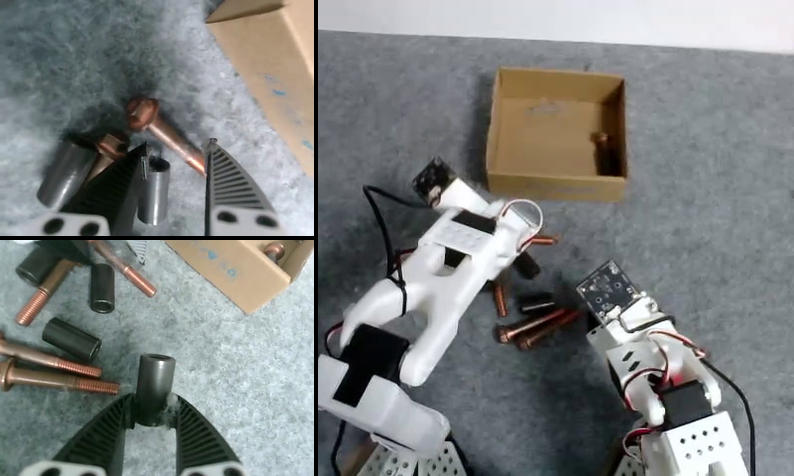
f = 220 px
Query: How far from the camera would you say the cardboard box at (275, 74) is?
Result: It's 11.8 centimetres away.
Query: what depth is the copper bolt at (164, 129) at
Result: Roughly 12.9 centimetres.
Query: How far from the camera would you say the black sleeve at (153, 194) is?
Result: Roughly 13.4 centimetres.
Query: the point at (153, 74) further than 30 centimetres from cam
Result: No.
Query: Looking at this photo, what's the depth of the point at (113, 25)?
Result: It's about 11.5 centimetres away.
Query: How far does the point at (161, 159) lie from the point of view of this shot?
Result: Estimated at 14.2 centimetres.
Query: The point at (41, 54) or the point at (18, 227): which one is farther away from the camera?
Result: The point at (18, 227), I'd say.
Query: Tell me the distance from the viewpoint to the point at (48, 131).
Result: That's 12.1 centimetres.
